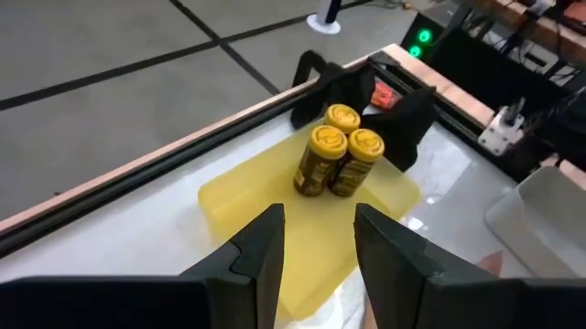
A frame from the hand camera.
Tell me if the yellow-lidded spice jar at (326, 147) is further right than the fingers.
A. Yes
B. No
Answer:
A
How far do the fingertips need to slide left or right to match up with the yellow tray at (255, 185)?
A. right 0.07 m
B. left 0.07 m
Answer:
B
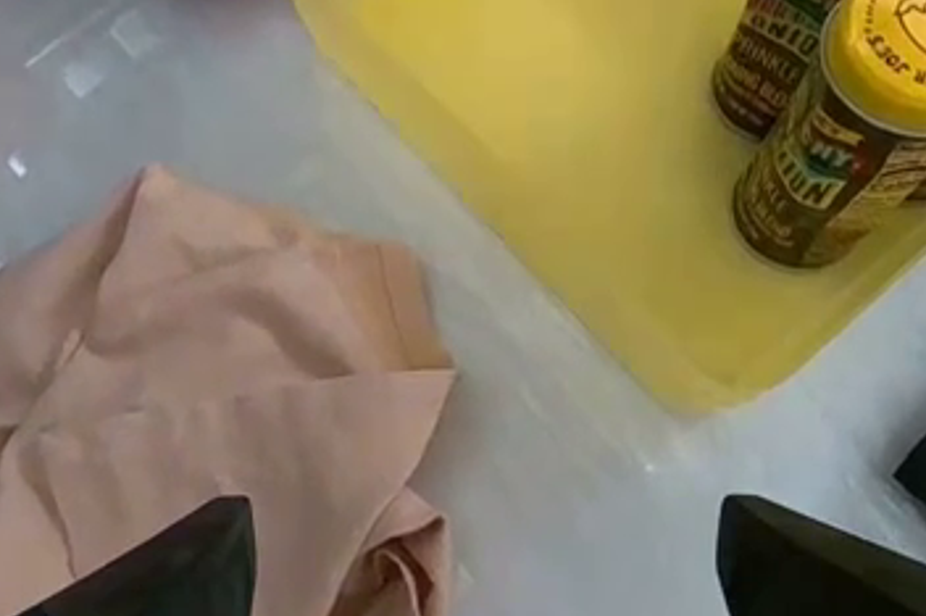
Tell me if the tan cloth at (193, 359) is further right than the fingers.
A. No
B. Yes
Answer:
A
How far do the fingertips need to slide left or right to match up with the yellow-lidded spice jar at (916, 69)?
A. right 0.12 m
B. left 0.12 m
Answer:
A
